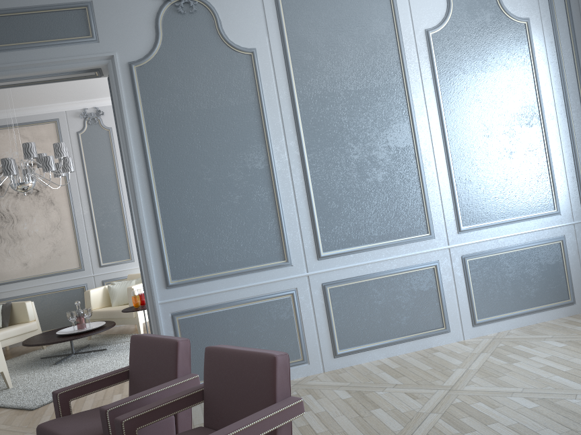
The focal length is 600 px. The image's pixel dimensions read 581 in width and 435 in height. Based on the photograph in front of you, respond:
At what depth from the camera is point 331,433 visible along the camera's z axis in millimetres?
2937

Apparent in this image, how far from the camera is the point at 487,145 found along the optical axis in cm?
425

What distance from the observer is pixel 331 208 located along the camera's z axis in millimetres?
3994

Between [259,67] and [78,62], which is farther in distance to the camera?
[259,67]

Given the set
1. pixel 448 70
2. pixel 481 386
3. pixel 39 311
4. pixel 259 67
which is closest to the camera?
pixel 481 386

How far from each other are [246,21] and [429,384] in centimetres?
252

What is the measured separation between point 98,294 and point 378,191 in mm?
3825

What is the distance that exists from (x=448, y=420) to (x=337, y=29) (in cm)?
255

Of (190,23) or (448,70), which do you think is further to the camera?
(448,70)

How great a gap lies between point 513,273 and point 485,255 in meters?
0.26

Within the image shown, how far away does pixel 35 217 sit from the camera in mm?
6980

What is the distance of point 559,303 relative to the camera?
14.3 feet

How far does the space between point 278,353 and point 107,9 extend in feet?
8.51

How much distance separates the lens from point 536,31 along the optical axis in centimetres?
435

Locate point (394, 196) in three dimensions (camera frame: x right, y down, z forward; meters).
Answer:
(0.71, -0.14, 4.10)

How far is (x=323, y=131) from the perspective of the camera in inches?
157

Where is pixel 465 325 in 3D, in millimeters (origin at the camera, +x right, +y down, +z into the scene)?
(1221, 751, 4203)

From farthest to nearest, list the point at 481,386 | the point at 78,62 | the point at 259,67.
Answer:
the point at 259,67, the point at 78,62, the point at 481,386

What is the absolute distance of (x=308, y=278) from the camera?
3.96 metres

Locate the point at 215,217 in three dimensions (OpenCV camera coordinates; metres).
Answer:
(-0.48, 0.00, 3.82)

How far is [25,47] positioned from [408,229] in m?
2.71

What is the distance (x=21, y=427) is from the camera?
383 cm

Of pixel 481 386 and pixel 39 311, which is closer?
pixel 481 386
